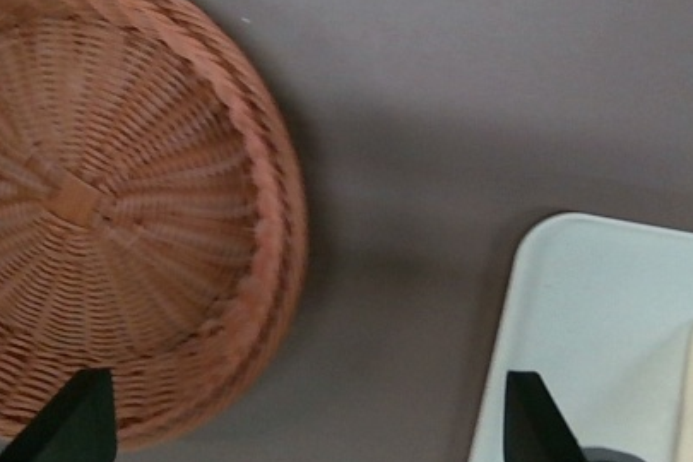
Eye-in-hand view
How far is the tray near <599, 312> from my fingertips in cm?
29 cm

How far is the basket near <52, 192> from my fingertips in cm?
31 cm

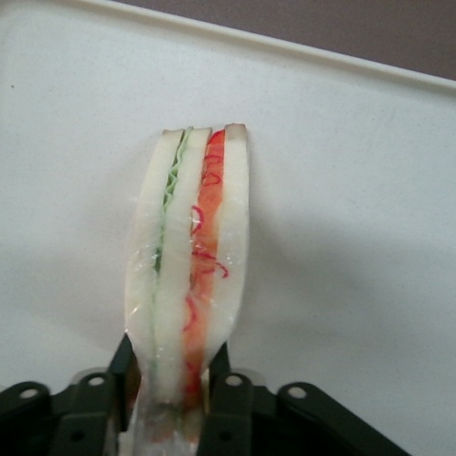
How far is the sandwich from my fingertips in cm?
4 cm

